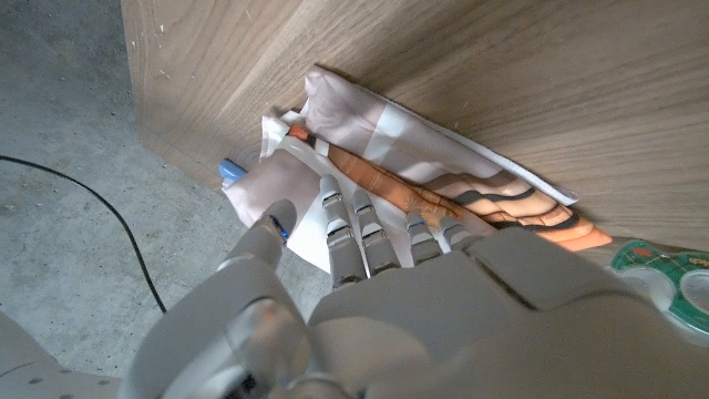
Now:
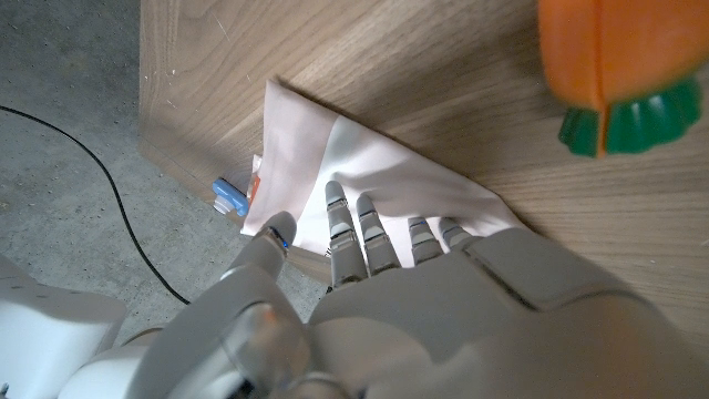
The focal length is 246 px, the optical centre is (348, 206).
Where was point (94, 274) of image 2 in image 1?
[110, 270]
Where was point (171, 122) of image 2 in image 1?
[167, 98]
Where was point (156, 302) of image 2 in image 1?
[175, 293]
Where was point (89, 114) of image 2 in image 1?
[84, 107]
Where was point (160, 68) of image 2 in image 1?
[146, 26]
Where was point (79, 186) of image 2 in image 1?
[84, 183]
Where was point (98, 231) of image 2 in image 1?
[108, 227]
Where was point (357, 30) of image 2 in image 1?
out of view
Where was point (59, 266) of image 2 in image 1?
[75, 265]
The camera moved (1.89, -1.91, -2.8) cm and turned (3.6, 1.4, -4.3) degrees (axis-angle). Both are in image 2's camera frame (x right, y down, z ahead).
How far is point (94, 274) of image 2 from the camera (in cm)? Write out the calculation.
Match in image 1: (110, 270)
Lens distortion: small
With the camera's turn undone = (110, 270) rotated by (-3.6, -1.4, 4.3) degrees = (89, 269)
Parallax in x = 89 − 94 = -5 px, too small to triangulate
Depth by eye ≈ 67.4 cm
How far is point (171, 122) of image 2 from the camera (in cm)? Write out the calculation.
Match in image 1: (167, 98)
Lens distortion: small, but non-square pixels can throw off triangulation
Depth by eye ≈ 39.0 cm
